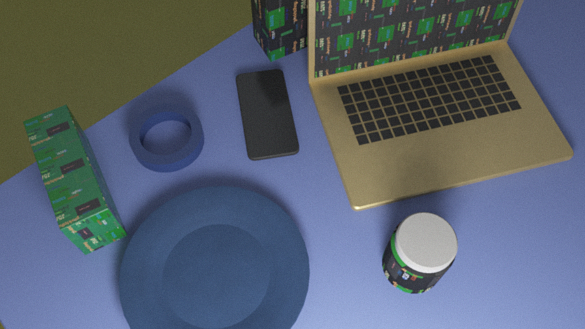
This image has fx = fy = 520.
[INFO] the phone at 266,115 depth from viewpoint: 791 millimetres
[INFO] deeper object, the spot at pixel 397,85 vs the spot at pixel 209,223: The spot at pixel 397,85
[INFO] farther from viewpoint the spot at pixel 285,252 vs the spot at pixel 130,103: The spot at pixel 130,103
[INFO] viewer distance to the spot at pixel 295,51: 861 millimetres
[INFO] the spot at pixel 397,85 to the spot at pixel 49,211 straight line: 548 millimetres
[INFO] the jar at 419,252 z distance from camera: 592 millimetres
